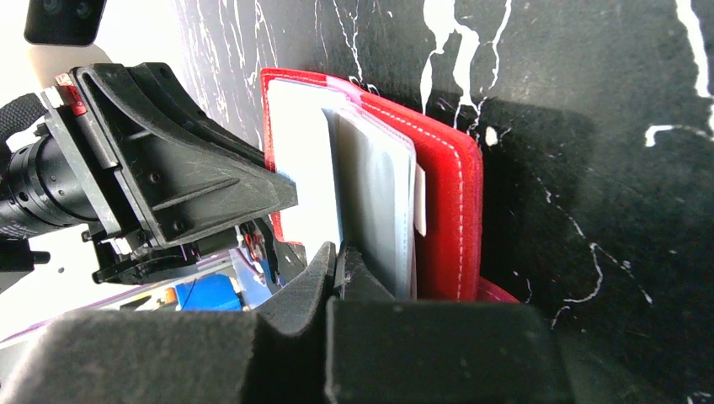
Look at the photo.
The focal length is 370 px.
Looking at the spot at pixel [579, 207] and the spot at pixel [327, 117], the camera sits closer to the spot at pixel [579, 207].
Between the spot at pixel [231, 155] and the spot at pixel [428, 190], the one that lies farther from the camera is the spot at pixel [231, 155].
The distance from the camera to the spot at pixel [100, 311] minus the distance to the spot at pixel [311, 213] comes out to -15.3 centimeters.
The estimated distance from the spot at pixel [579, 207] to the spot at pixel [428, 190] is 3.5 centimeters.
